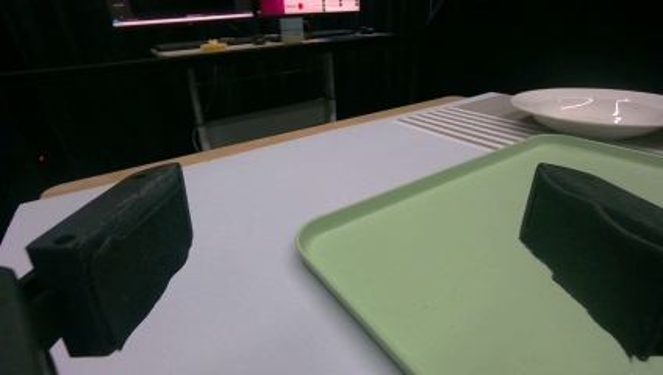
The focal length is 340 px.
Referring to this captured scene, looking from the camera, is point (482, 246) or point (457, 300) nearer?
point (457, 300)

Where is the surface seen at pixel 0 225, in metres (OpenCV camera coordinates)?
(-1.140, 0.131, 1.163)

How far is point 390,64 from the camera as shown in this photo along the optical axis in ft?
6.238

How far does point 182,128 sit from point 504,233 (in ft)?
5.468

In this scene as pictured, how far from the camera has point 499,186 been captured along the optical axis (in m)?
0.340

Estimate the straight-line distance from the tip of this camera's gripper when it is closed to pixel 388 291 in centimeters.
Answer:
13.3

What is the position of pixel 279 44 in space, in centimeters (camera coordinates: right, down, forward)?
(-20.1, -54.9, 129.5)

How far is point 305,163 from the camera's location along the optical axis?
434 millimetres

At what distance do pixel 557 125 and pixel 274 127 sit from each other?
145.6 cm

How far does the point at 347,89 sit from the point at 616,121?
1.480 metres

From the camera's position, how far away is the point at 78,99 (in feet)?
4.638

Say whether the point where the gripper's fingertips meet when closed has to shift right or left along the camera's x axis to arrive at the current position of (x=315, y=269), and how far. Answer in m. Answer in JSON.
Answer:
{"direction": "left", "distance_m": 0.021}

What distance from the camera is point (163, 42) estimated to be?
4.888ft

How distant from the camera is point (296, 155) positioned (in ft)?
1.516

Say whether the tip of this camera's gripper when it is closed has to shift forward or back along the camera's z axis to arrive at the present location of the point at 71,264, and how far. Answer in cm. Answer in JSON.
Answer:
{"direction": "back", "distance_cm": 5.5}

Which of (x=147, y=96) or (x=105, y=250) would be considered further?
(x=147, y=96)

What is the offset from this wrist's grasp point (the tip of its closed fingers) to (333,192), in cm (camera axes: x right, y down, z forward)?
(-0.8, 0.3, 24.7)

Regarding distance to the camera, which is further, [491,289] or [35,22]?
[35,22]

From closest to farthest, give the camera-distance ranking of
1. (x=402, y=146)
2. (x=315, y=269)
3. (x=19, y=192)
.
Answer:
(x=315, y=269) → (x=402, y=146) → (x=19, y=192)

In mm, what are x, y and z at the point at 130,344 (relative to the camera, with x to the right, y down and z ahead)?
(-120, 94, 201)

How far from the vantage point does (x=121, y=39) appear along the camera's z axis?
4.716 ft

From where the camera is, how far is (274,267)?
0.257 m

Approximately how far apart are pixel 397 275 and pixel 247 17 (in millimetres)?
1594

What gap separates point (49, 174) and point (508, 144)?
1.624m

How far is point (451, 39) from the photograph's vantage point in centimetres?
129.6

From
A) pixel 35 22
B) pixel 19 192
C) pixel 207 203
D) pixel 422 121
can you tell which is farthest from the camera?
pixel 35 22

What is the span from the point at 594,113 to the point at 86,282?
2.139 feet
